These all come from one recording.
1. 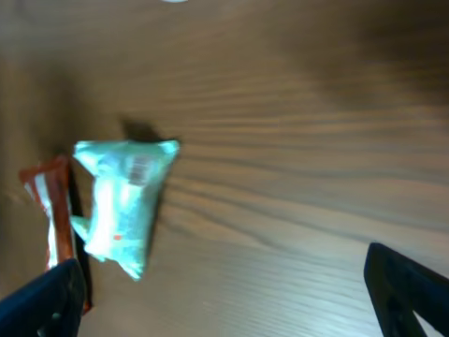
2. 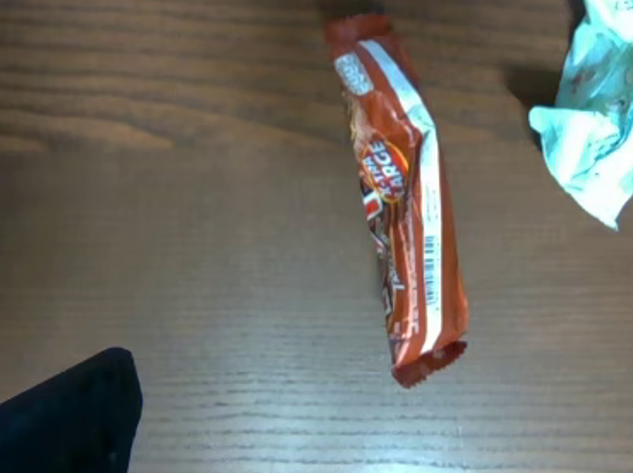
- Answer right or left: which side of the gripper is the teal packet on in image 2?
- Right
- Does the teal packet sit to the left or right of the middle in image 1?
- Left
